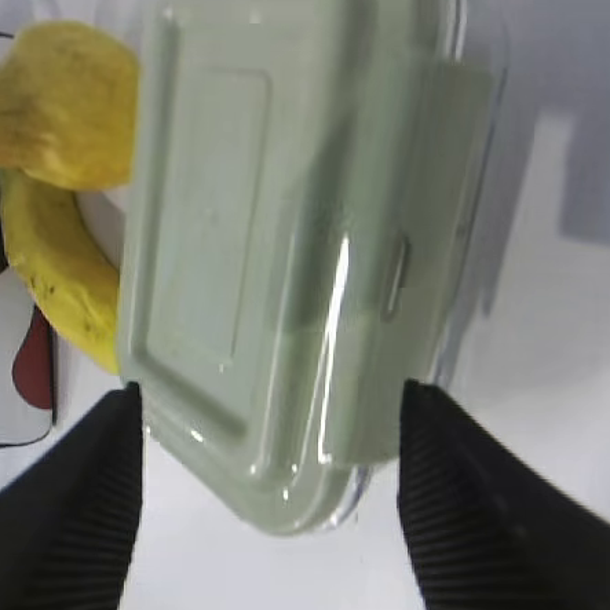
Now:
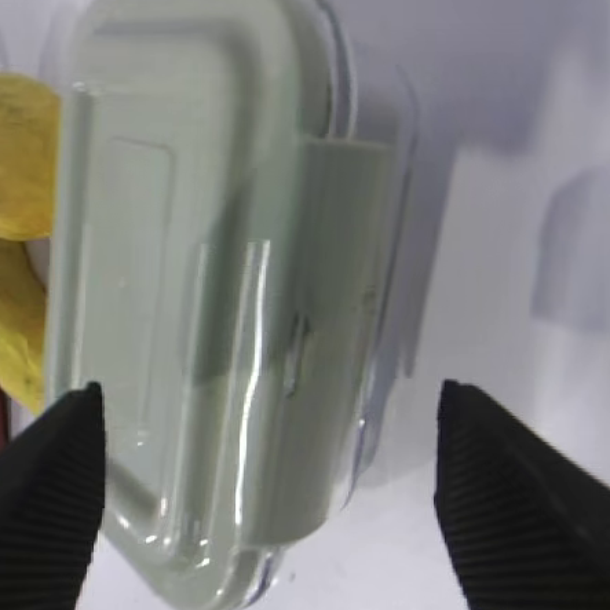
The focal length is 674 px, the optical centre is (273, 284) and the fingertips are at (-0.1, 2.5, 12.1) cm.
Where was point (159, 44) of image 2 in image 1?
out of view
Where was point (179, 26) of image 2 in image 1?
out of view
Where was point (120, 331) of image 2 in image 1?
[208, 265]
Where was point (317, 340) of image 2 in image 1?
[415, 269]
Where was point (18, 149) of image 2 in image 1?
[83, 95]
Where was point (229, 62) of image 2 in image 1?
out of view
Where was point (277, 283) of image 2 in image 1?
[380, 209]
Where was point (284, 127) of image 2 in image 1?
[396, 44]
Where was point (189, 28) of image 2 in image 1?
out of view
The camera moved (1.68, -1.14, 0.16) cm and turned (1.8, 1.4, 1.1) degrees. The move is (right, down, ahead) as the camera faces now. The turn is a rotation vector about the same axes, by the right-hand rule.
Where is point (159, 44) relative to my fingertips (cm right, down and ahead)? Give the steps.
Match in image 1: out of view, so can't triangulate
Depth by eye: about 14.7 cm
Right of the camera = (x - centre x) * depth / focal length = (159 - 273) * 14.7 / 674 = -2.5 cm
Down from the camera = (y - centre y) * depth / focal length = (44 - 284) * 14.7 / 674 = -5.2 cm
Offset = (right, down, depth) - fingertips = (-2.5, -5.2, 14.7) - (-0.1, 2.5, 12.1) = (-2.4, -7.7, 2.6) cm
Between the fingers? no
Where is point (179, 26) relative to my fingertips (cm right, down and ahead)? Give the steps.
Match in image 1: out of view, so can't triangulate
Depth by eye: about 14.2 cm
Right of the camera = (x - centre x) * depth / focal length = (179 - 273) * 14.2 / 674 = -2.0 cm
Down from the camera = (y - centre y) * depth / focal length = (26 - 284) * 14.2 / 674 = -5.4 cm
Offset = (right, down, depth) - fingertips = (-2.0, -5.4, 14.2) - (-0.1, 2.5, 12.1) = (-1.9, -7.9, 2.1) cm
Between the fingers? no
